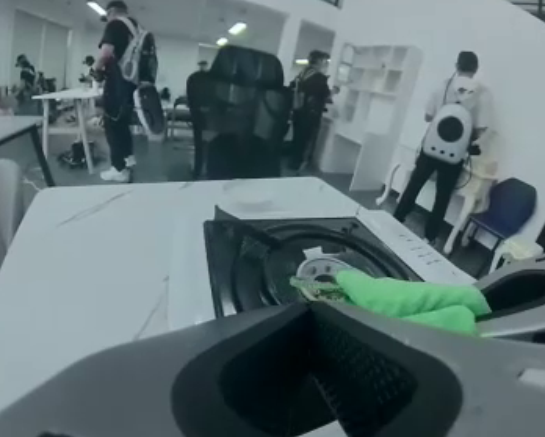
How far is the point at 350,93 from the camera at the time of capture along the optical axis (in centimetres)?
300.6

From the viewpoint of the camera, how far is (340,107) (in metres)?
3.224

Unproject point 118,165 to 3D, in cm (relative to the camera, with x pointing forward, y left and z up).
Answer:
(213.0, 152.6, 47.6)

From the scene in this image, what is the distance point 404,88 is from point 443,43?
2.323 ft

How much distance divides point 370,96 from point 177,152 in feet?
8.641

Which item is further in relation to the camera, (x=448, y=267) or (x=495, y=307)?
(x=448, y=267)

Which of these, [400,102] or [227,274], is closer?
[227,274]

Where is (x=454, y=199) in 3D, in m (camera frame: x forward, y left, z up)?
(1.898, -1.765, 0.136)

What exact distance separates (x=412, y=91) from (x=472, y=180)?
1416mm

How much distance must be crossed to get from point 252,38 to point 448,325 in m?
5.084

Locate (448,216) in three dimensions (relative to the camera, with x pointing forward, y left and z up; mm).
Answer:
(1990, -1749, -33)

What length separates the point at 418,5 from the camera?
1849 millimetres

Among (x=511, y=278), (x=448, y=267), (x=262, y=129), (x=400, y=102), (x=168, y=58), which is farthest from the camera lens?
(x=168, y=58)

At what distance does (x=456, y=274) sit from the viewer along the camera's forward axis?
0.253m

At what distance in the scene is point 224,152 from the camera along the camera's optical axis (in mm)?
1076

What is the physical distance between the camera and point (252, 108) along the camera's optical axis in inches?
40.66

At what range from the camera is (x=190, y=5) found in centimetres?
320.9

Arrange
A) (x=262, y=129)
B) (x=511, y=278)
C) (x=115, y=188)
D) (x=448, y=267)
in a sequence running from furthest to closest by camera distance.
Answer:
1. (x=262, y=129)
2. (x=115, y=188)
3. (x=448, y=267)
4. (x=511, y=278)

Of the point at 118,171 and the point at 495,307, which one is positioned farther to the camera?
the point at 118,171

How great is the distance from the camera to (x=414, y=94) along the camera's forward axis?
7.339ft

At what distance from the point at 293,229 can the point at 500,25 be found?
291.6cm

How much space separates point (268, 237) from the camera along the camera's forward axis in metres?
0.235

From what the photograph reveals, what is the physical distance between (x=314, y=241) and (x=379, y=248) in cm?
8.7
